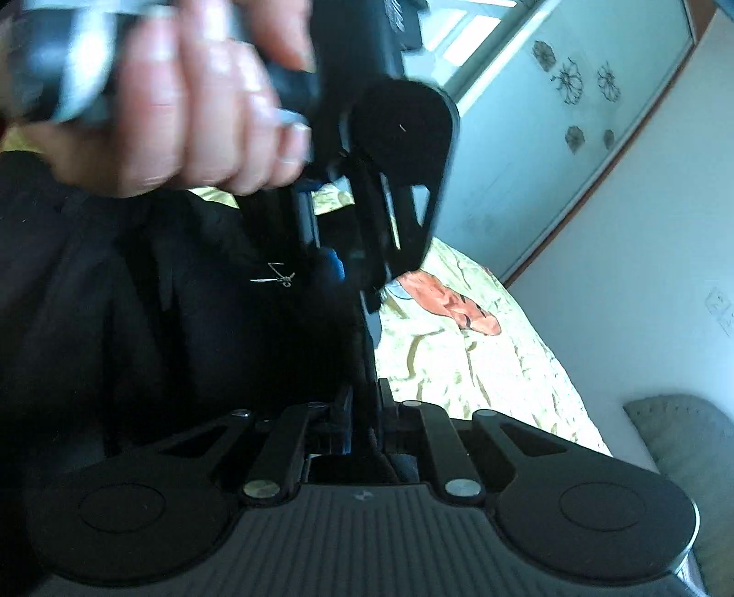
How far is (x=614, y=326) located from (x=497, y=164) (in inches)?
29.87

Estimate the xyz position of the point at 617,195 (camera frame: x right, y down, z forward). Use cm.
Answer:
(106.7, -47.1, 109.7)

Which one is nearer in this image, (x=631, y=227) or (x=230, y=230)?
(x=230, y=230)

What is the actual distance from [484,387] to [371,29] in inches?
11.06

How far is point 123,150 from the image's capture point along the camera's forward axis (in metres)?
0.06

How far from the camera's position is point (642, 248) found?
39.48 inches

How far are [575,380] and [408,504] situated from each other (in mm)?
1391

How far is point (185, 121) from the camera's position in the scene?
73mm

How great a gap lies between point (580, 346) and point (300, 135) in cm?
138.5

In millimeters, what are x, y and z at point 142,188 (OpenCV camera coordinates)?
(-61, -33, 77)

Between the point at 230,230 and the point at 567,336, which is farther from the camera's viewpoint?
the point at 567,336

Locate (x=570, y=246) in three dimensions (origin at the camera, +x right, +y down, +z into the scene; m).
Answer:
(0.879, -0.261, 1.255)

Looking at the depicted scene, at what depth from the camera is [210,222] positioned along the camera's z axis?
18.8 cm

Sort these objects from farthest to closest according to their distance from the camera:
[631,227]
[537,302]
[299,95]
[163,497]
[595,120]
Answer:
[537,302]
[631,227]
[595,120]
[299,95]
[163,497]

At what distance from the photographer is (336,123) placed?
128mm

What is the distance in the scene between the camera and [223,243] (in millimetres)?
186

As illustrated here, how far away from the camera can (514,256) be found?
136.4cm

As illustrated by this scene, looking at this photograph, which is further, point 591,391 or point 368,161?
point 591,391

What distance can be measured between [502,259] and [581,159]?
0.55 metres

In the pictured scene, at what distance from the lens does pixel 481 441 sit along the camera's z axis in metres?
0.08

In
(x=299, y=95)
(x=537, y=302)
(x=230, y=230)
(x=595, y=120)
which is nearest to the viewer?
(x=299, y=95)

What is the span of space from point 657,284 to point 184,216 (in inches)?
56.60

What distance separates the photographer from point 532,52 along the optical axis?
26.41 inches
